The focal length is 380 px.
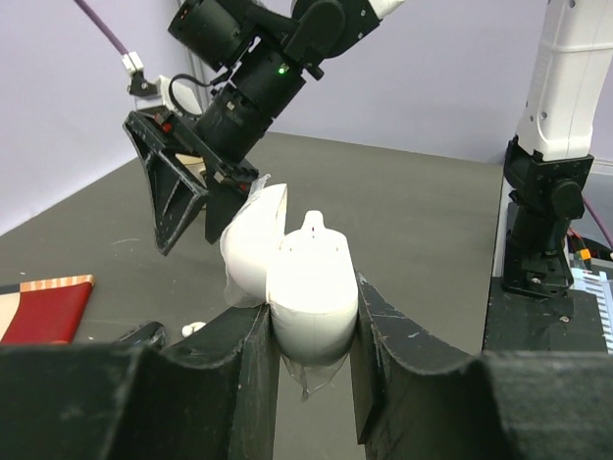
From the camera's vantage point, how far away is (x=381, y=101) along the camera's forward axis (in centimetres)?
80.2

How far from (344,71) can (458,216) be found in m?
0.41

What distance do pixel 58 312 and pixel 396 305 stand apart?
1.312 ft

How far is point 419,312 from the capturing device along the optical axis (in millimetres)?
439

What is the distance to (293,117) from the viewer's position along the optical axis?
0.91 metres

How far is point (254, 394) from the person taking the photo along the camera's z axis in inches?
3.03

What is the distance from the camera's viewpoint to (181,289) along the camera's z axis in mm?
490

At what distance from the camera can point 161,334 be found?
412mm

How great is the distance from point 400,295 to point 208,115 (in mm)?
297

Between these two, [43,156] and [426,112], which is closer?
[43,156]

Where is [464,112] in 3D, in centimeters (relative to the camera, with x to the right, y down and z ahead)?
(31.1, -23.2, 74.4)

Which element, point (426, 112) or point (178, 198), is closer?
point (178, 198)

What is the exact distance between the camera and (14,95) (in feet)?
2.01

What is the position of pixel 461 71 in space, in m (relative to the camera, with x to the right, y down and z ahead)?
(0.289, -0.297, 0.705)

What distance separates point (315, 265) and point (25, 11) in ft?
2.46

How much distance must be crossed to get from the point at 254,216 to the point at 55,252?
57.9 centimetres

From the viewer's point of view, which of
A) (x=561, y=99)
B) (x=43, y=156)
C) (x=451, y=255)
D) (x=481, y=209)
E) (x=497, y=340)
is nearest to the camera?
(x=561, y=99)

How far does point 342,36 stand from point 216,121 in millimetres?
128

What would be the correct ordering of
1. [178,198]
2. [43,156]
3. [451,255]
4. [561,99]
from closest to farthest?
[178,198] → [561,99] → [451,255] → [43,156]

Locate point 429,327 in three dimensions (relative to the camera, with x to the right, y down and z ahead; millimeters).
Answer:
(136, 108, 422)

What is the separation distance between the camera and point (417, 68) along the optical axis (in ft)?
2.41

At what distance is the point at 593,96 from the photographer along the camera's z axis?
36.7 centimetres

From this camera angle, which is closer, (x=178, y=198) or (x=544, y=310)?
(x=178, y=198)
